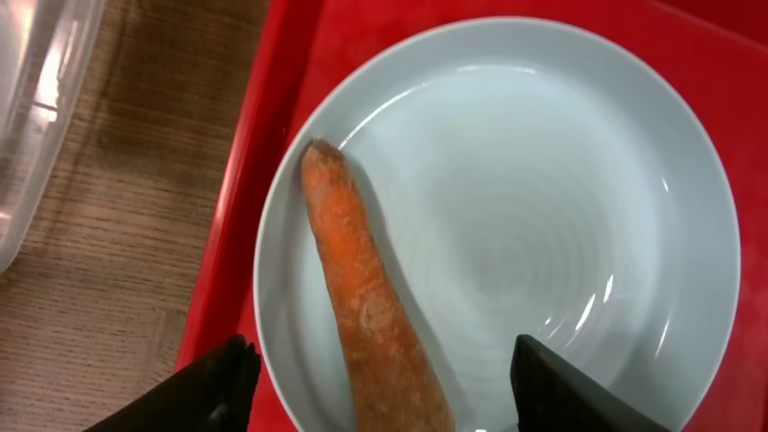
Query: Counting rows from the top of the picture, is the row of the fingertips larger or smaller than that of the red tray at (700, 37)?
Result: larger
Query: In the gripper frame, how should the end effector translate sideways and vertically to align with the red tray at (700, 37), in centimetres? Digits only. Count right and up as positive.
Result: [+14.3, +6.8]
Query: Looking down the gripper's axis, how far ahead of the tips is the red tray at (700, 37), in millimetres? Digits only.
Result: 121
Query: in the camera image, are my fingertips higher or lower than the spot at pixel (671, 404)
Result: higher
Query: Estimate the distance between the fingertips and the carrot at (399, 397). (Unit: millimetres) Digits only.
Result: 42
